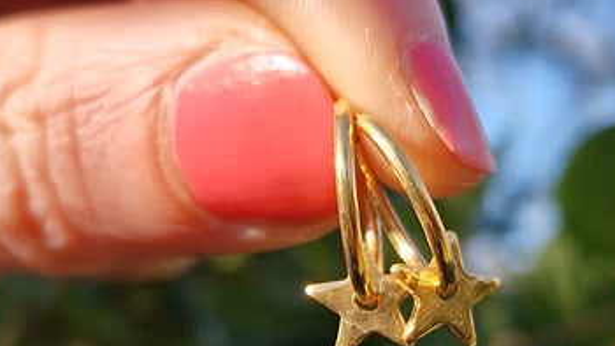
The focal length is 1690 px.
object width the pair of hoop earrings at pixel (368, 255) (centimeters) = 1.2
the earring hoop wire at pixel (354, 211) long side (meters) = 0.016
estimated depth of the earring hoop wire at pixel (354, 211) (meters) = 0.126
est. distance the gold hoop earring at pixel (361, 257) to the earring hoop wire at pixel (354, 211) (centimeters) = 0.4
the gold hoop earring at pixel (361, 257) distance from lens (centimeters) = 12.7
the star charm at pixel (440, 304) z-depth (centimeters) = 12.9
